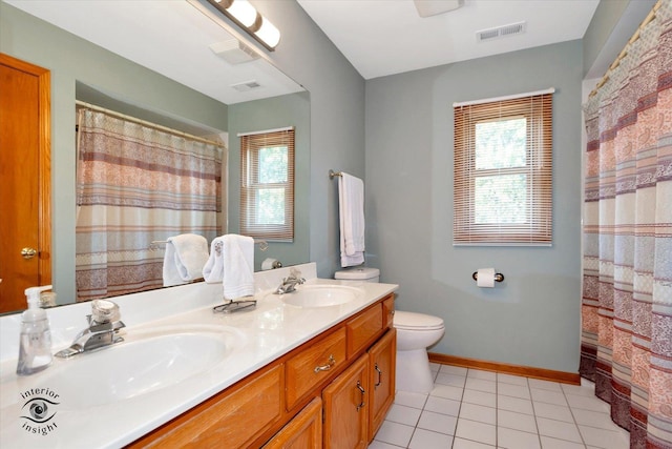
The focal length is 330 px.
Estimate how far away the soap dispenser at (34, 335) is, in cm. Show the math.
Edges: (40, 286), (33, 373)
True size ≈ 19.1 cm
Size in the image = √((40 − 33)² + (373 − 286)²) = 87 px
Depth = focal length × true size ÷ size in the image = 330 × 19.1 ÷ 87 = 72.4 cm
